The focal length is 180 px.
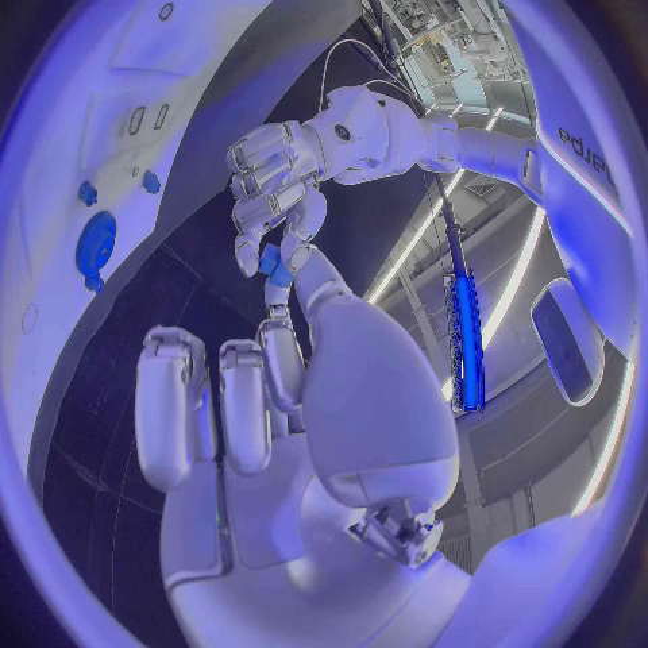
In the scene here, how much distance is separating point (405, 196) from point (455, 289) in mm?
917

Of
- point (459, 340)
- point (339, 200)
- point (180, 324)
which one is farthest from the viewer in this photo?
point (339, 200)

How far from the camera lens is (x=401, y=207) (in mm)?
1159

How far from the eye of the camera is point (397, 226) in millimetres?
1219

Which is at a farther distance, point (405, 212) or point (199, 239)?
point (405, 212)

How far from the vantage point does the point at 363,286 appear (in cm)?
131.7

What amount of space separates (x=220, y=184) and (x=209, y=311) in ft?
1.578

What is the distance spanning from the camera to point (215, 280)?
2.701ft

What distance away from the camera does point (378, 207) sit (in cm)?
108.1

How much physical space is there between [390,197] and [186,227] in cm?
122.8

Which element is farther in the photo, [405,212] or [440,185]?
[405,212]

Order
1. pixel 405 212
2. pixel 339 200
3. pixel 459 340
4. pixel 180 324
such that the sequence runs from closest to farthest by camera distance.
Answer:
pixel 459 340 < pixel 180 324 < pixel 339 200 < pixel 405 212

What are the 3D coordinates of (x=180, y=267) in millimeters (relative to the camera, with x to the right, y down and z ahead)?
(-652, -209, 698)

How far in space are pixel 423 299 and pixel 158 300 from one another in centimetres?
323.1

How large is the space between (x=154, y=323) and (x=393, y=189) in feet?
4.873

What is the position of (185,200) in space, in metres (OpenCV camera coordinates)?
(-0.305, -0.226, 0.316)

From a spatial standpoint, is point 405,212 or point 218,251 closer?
point 218,251

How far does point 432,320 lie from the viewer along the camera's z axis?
101.33 inches

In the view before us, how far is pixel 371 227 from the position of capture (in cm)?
113.0

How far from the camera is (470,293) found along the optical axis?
0.480 m

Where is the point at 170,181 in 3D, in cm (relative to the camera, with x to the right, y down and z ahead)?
(-24.7, -19.0, 20.9)

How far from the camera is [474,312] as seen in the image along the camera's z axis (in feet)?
1.526

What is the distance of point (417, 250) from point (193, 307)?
352.1 cm
